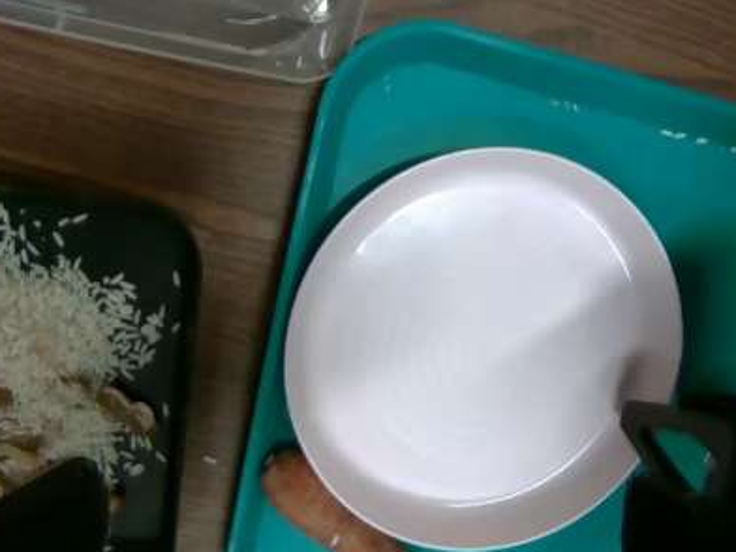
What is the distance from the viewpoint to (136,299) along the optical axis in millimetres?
261

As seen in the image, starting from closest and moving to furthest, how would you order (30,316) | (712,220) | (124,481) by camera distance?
(30,316), (124,481), (712,220)

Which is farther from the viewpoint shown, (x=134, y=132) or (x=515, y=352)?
(x=515, y=352)

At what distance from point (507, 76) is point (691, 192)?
112 millimetres

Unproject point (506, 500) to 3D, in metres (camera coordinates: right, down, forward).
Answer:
(0.068, 0.111, 0.302)

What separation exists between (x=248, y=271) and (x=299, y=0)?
11.6cm

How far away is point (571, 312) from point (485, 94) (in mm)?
111

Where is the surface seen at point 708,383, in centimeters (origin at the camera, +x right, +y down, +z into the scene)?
(17.9, 5.7, 31.8)

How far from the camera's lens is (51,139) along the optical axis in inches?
9.86

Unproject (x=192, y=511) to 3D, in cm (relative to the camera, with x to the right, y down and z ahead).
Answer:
(-8.2, 11.0, 28.5)

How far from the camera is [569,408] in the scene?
0.302 meters

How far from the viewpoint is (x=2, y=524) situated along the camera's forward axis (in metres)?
0.070

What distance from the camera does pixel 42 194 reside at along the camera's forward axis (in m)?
0.250

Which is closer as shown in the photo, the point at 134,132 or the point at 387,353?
the point at 134,132

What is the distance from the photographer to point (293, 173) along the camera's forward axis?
0.882ft

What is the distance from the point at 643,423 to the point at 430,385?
9.9 centimetres

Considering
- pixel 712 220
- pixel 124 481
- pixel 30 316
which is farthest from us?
pixel 712 220

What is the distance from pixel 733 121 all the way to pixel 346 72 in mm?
186

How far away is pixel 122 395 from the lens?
265 mm

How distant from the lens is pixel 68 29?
0.243 meters

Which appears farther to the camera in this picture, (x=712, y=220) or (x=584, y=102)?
(x=712, y=220)

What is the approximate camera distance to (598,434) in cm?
30.4

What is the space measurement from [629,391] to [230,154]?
0.724 feet
